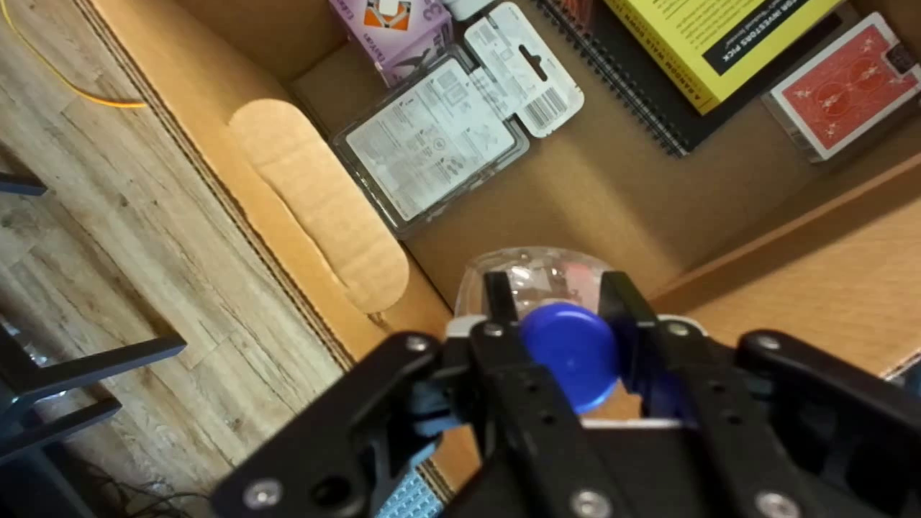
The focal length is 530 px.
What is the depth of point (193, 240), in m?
1.317
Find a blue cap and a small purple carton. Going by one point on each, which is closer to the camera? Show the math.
Blue cap: pixel (567, 337), depth: about 14.6 cm
Small purple carton: pixel (401, 29), depth: about 35.7 cm
Depths: 14.6 < 35.7
Closer to the camera: blue cap
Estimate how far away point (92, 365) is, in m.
1.012
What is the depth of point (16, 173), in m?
1.334
